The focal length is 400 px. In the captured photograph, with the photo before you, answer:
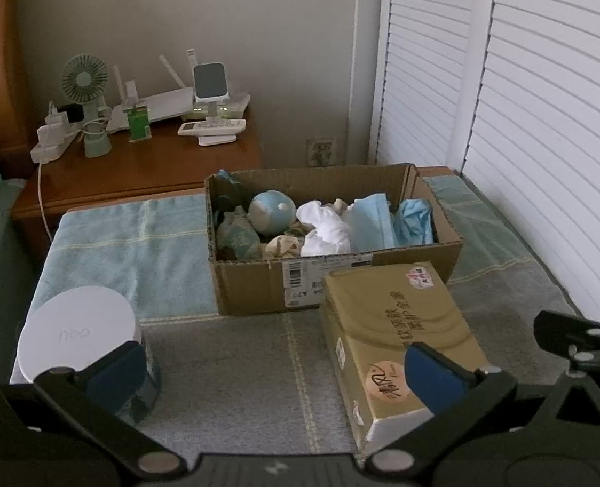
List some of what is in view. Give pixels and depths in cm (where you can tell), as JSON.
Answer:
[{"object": "white cloth", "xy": [326, 229], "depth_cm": 34.2}, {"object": "white-lidded jar", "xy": [83, 341], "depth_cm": 23.9}, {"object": "blue-white ball", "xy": [273, 210], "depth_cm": 38.9}, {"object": "open cardboard box", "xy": [258, 284], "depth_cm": 32.5}, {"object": "wooden nightstand", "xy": [142, 170], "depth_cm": 66.8}, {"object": "tan tissue pack", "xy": [403, 346]}]

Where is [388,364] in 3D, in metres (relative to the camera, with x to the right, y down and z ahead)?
(0.058, 0.077, 0.244)

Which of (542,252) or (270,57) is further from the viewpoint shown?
(270,57)

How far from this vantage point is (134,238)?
0.431 m

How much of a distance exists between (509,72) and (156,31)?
767mm

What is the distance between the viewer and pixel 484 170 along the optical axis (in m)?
0.535

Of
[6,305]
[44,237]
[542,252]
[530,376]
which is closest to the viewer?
[530,376]

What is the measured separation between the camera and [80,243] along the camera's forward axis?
42.4 centimetres

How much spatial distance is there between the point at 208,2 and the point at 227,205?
0.654m

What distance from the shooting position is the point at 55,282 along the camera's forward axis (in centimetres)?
37.3

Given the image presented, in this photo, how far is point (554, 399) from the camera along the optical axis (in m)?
0.072

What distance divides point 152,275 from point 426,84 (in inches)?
24.82

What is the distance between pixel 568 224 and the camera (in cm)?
37.8

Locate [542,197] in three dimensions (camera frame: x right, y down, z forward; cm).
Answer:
(29.6, -5.7, 41.8)

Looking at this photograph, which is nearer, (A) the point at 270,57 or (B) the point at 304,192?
(B) the point at 304,192

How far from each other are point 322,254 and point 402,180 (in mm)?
170

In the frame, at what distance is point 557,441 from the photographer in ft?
0.186

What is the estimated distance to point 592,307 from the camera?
0.343 m
